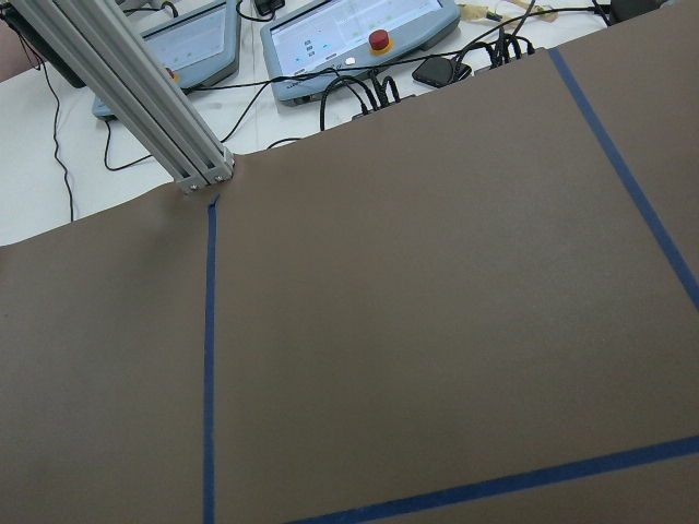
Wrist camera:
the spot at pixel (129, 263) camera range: 57 cm
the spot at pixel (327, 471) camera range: 38 cm
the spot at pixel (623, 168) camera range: 43 cm
